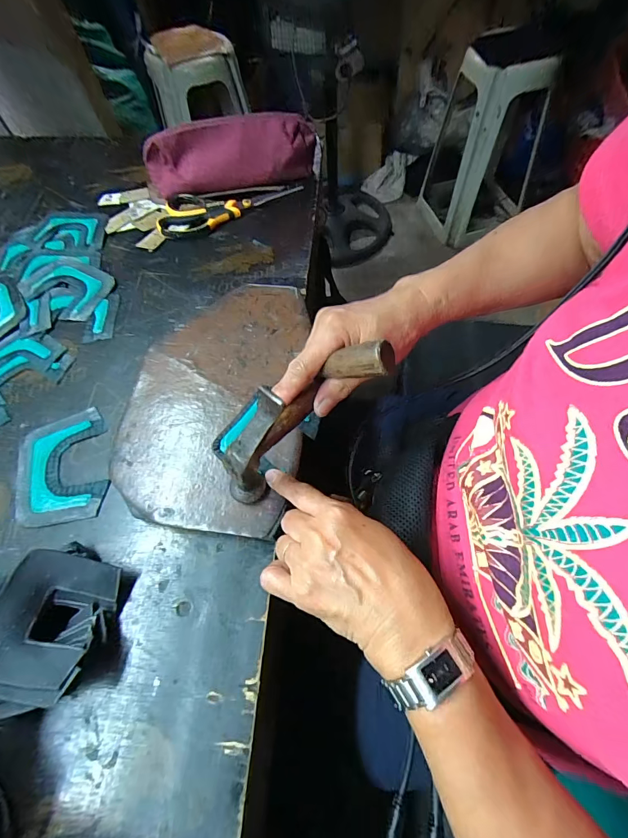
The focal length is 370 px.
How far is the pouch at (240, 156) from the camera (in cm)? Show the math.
Edges: (145, 167), (316, 141)
True size ≈ 24.0 cm
Size in pixels = √((316 − 145)² + (167 − 141)²) = 173 px
Distance = focal length × true size ÷ size in pixels = 370 × 24.0 ÷ 173 = 51.3 cm
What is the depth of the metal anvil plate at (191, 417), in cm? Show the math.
Edges: (243, 285), (210, 533)
True size ≈ 25.0 cm
Size in pixels = √((243 − 210)² + (533 − 285)²) = 250 px
Distance = focal length × true size ÷ size in pixels = 370 × 25.0 ÷ 250 = 37.0 cm
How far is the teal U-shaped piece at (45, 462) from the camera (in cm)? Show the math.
Edges: (62, 420), (62, 523)
True size ≈ 9.8 cm
Size in pixels = 523 − 420 = 103 px
Distance = focal length × true size ÷ size in pixels = 370 × 9.8 ÷ 103 = 35.2 cm
